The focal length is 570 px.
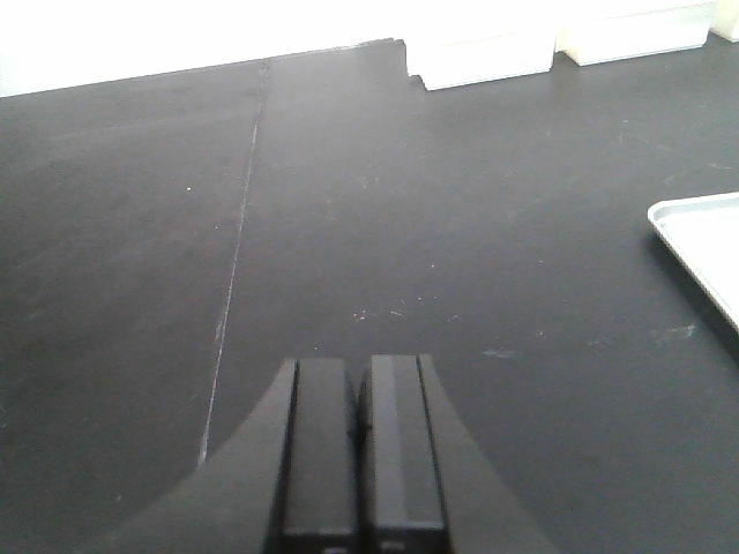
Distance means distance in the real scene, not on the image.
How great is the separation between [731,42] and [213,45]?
0.595 m

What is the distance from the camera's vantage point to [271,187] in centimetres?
47.1

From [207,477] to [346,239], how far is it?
32.0cm

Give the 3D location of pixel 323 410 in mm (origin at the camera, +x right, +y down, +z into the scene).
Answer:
(-5, 27, 96)

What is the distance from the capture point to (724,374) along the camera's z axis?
26.5 centimetres

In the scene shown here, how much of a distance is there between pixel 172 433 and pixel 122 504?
0.126 ft

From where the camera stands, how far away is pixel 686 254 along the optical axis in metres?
0.328

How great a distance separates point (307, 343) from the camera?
1.045 ft

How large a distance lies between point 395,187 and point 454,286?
5.06 inches

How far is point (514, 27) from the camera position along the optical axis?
0.534 metres

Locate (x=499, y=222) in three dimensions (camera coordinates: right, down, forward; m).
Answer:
(0.097, -0.021, 0.386)

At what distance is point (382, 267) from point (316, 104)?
0.970 feet

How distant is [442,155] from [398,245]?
128mm

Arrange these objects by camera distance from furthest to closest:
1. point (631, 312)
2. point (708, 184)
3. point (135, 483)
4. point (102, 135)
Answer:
point (102, 135), point (708, 184), point (631, 312), point (135, 483)

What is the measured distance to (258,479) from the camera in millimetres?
76

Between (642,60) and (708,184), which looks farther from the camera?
(642,60)

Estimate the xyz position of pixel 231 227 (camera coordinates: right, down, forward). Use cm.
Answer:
(-9.4, -1.9, 42.9)

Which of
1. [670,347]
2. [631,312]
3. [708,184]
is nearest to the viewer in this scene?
[670,347]

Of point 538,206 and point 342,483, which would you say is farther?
point 538,206

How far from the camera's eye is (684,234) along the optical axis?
1.124ft

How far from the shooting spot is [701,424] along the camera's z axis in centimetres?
24.7

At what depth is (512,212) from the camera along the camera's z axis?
0.393 metres

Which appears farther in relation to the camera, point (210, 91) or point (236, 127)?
point (210, 91)
